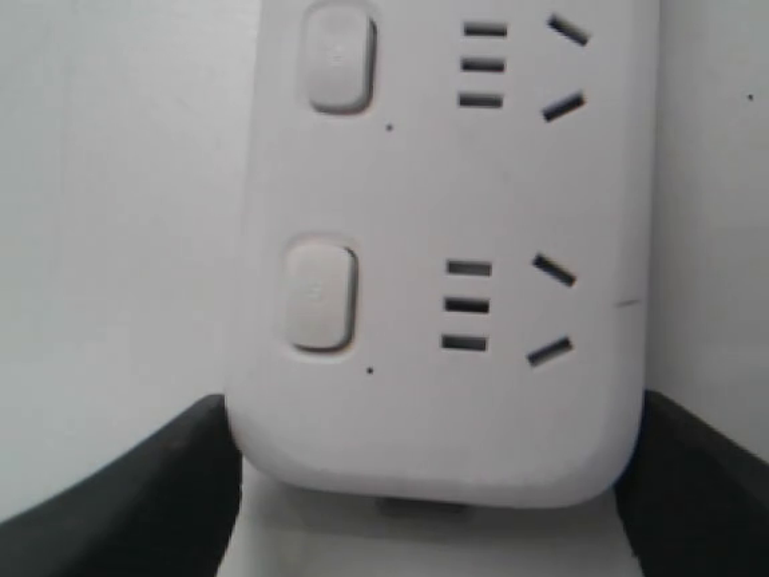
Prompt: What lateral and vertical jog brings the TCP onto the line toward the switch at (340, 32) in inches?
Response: left: 0.7 in / up: 2.9 in

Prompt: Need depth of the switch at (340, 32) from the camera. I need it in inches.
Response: about 4.7 in

